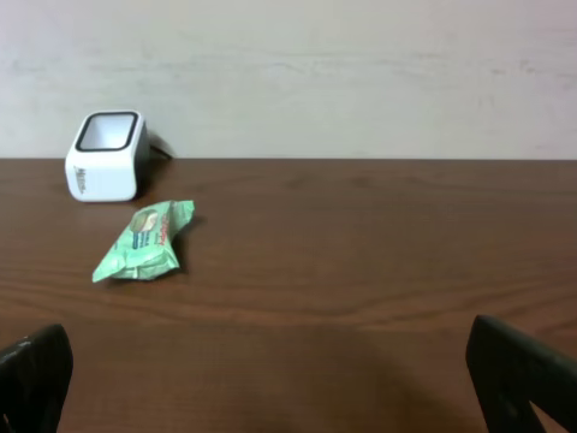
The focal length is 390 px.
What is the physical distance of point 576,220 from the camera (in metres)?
0.460

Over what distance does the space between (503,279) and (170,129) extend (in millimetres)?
480

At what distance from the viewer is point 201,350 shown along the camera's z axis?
295 mm

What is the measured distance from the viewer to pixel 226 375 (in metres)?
0.277

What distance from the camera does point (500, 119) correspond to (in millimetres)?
583

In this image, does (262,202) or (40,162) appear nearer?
(262,202)

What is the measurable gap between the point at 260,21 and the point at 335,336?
1.362ft

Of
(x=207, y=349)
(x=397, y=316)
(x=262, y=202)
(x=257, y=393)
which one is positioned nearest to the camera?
(x=257, y=393)

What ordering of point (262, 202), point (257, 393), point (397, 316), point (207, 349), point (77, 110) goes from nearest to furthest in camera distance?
point (257, 393), point (207, 349), point (397, 316), point (262, 202), point (77, 110)

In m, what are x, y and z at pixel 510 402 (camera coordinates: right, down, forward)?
(0.047, 0.040, 0.086)

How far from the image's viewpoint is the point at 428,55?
1.763 feet

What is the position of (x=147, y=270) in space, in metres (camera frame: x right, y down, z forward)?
(-0.129, 0.049, 0.347)

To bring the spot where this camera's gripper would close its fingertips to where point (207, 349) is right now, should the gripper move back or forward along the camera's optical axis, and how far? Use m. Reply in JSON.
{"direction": "forward", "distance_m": 0.202}

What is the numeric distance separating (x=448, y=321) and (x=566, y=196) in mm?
307

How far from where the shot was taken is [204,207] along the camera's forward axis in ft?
1.585

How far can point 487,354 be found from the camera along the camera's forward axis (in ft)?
0.299

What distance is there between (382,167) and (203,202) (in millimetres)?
266

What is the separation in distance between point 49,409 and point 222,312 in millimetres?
253

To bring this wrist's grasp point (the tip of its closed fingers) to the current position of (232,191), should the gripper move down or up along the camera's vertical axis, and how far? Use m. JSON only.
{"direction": "up", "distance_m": 0.067}

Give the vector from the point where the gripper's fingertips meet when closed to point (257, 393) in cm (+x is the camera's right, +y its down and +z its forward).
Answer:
(-1.5, 8.7, 17.1)

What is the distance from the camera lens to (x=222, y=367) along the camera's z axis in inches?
11.13

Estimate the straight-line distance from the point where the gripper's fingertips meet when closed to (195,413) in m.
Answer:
0.192

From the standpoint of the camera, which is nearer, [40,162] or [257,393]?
[257,393]

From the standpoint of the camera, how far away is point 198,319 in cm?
32.3

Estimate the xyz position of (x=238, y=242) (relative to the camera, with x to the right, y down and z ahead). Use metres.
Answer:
(-0.054, 0.028, 0.418)

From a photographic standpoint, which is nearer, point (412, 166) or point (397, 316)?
point (397, 316)

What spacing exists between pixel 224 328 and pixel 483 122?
48.8cm
